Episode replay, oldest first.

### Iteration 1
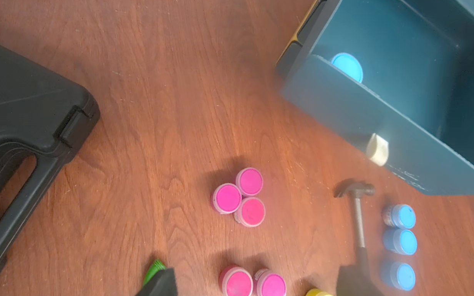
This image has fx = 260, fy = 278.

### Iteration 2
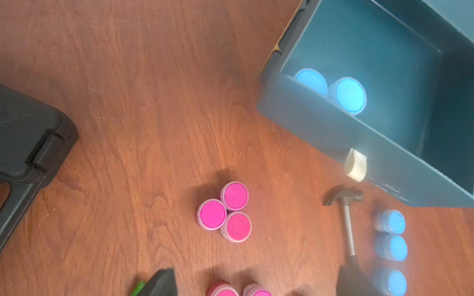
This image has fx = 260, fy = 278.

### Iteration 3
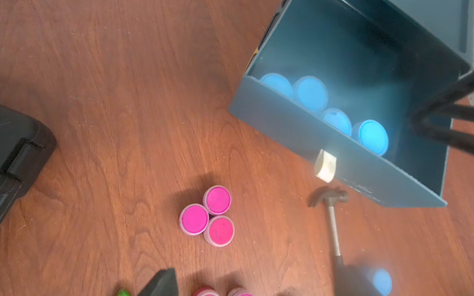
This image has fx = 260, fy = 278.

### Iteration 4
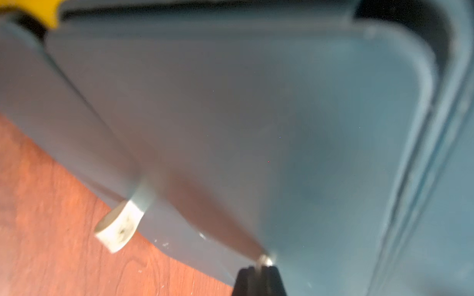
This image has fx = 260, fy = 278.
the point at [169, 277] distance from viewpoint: 23.4 cm
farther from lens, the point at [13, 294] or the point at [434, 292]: The point at [13, 294]
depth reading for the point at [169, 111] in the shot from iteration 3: 36.8 cm
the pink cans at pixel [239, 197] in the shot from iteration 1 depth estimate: 31.9 cm
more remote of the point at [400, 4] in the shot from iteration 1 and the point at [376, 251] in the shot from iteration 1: The point at [376, 251] in the shot from iteration 1
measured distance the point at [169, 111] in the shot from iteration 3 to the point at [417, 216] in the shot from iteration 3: 44.2 cm
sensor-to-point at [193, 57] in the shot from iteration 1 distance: 37.6 cm
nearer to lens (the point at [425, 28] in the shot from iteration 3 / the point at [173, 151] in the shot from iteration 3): The point at [425, 28] in the shot from iteration 3
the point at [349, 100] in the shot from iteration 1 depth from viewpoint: 18.7 cm
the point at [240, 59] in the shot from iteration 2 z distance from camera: 40.4 cm
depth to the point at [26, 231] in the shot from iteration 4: 13.4 cm
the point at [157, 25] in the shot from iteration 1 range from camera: 37.4 cm
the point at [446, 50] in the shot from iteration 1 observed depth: 29.1 cm
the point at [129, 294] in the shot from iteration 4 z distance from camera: 19.9 cm
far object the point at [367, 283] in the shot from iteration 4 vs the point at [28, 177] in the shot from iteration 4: The point at [28, 177] in the shot from iteration 4
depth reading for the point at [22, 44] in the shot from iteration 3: 34.3 cm
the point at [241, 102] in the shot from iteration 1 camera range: 37.9 cm
